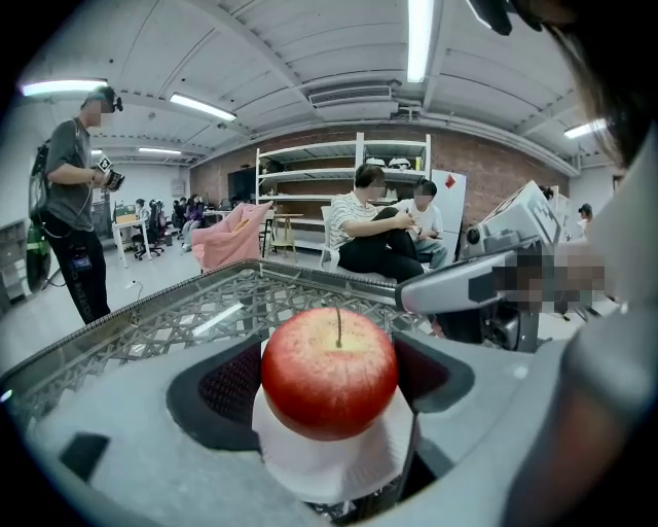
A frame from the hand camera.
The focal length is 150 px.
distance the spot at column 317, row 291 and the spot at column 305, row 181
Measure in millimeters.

Looks like 3301 mm.

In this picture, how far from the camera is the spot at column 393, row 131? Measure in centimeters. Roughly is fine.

Around 231 cm.

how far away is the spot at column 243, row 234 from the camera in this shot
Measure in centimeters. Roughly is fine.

Close to 123 cm.

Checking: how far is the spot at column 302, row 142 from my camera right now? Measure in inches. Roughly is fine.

Maybe 115 in.

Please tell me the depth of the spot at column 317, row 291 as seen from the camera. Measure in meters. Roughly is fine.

Roughly 0.29 m.

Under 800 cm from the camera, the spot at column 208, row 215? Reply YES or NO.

YES

